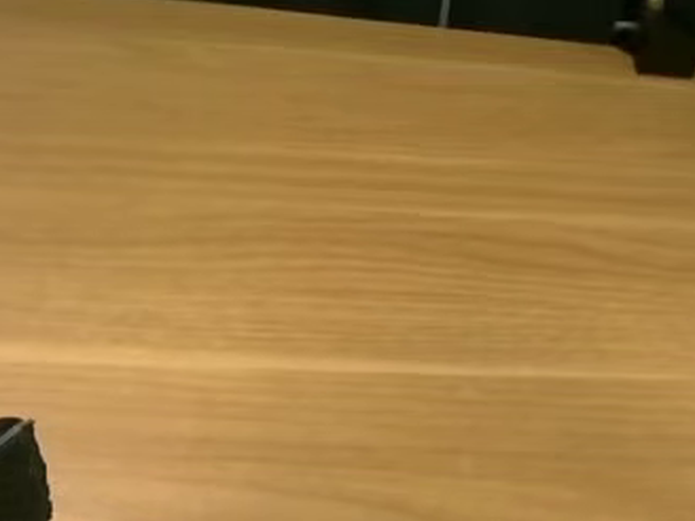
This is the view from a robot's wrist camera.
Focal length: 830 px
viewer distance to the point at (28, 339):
32 cm
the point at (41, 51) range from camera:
50 cm
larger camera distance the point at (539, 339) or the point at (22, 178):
the point at (22, 178)
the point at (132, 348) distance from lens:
32 cm
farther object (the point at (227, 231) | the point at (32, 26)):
the point at (32, 26)
